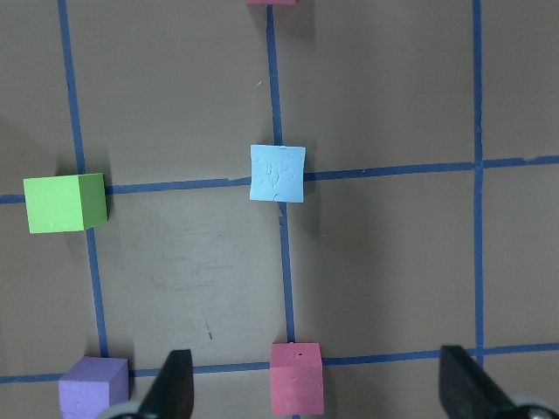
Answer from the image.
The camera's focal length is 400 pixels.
> What depth does the camera see point (499, 133) at in cm? Round it.
Around 48 centimetres.
> what depth is point (212, 184) at
I need it in cm. Round it.
Around 49 centimetres.
> what depth is point (239, 297) at
I need it in cm. Round it.
Around 51 centimetres.
> How far away from the viewer does point (55, 259) sit in cm? Round it.
Around 50 centimetres.
> Where along the depth axis is point (490, 278), counting from the camera in cm? Round it.
Around 50 centimetres.
> Can you tell how far point (443, 64) is from the camera in cm? Round it.
Around 47 centimetres.
